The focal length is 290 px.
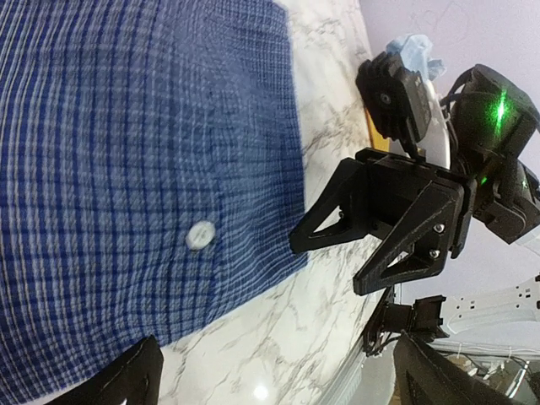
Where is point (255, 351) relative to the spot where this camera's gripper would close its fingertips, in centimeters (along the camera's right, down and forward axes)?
(-1.8, 7.0, 13.1)

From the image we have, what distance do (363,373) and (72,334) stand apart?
52.8 cm

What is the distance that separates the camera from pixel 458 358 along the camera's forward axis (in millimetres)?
630

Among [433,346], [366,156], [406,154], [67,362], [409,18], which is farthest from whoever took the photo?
[433,346]

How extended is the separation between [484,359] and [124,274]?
915 millimetres

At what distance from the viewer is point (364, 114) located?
46.6 centimetres

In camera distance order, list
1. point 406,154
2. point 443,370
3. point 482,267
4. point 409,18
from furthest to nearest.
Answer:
point 482,267 → point 409,18 → point 406,154 → point 443,370

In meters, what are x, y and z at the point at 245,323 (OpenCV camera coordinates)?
(-0.024, 0.093, 0.216)

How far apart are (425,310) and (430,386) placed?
0.493 metres

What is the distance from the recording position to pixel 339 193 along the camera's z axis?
192mm

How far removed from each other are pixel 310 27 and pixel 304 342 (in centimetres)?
38.4

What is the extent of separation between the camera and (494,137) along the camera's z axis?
174 mm

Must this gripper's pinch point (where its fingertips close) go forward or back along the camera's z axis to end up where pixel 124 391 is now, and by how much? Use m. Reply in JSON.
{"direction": "back", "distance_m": 0.027}

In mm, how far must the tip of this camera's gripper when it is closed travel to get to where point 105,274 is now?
90

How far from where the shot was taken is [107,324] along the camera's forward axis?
0.119m

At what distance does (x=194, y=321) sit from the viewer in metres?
0.167

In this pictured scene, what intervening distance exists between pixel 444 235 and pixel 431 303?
40.6cm

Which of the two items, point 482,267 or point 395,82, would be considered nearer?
point 395,82

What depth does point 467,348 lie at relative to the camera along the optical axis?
2.040 ft

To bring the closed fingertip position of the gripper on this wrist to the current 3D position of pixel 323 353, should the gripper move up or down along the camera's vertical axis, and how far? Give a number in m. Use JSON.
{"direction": "down", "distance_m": 0.134}

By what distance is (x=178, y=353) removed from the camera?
16.3 cm

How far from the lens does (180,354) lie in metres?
0.164

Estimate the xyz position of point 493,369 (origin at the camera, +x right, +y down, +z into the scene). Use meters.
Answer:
(0.645, 0.479, 0.576)

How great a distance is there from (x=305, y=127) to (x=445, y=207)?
0.186 m

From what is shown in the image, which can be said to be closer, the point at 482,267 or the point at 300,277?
the point at 300,277

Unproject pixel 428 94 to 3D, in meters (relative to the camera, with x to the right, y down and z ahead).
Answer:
(0.088, -0.066, 0.139)

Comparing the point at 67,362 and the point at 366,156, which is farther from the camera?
the point at 366,156
